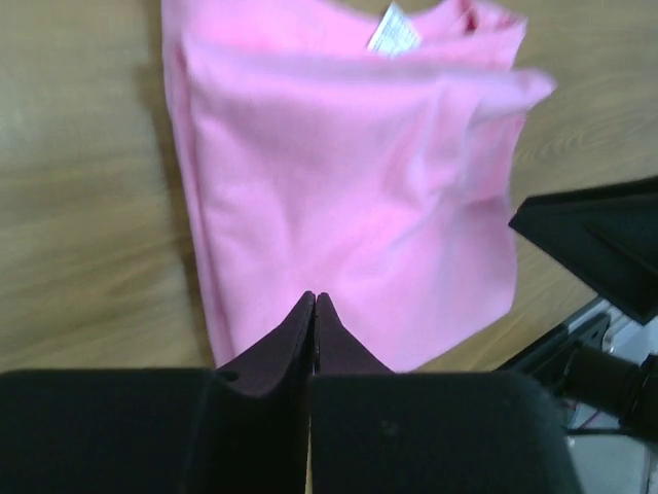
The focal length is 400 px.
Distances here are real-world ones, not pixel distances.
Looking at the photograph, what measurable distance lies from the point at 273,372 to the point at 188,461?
0.153ft

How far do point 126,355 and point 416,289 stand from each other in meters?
0.180

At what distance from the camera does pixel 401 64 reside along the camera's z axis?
0.233 meters

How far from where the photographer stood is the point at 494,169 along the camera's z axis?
298mm

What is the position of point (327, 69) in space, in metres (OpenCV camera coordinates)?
(-0.002, -0.089, 0.196)

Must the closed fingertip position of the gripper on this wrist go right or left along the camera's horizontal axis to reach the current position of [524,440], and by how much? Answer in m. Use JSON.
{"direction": "right", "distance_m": 0.021}

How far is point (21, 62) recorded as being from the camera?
0.148m

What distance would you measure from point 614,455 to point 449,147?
64.5 centimetres

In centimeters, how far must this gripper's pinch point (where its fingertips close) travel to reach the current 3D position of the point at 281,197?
7.1

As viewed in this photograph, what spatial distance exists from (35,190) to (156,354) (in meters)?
0.089

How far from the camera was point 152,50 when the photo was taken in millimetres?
172

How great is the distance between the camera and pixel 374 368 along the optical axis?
80 millimetres

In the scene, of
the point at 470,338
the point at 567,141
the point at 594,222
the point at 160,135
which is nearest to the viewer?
the point at 160,135

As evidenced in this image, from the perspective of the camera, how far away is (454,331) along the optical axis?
305 mm

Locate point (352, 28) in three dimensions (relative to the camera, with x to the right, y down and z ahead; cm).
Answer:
(1.1, -12.5, 22.3)

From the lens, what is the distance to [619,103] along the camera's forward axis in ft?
1.434

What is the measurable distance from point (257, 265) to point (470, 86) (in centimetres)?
15.9

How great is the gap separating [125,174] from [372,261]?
0.140 m

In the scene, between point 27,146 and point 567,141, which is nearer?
point 27,146

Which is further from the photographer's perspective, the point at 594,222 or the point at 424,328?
the point at 424,328

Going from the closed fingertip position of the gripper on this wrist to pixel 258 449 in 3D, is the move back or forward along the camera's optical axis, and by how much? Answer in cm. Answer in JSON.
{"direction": "back", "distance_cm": 9.5}

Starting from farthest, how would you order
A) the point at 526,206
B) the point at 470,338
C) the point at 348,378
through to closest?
the point at 470,338 → the point at 526,206 → the point at 348,378

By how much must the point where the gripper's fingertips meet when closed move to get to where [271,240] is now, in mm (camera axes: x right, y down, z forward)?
(-24, -25, 52)

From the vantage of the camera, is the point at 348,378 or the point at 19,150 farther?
the point at 19,150

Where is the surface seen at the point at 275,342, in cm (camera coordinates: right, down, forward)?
(-1.4, 2.2, 9.6)

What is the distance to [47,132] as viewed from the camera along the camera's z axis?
0.156 m

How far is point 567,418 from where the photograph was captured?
18.40 inches
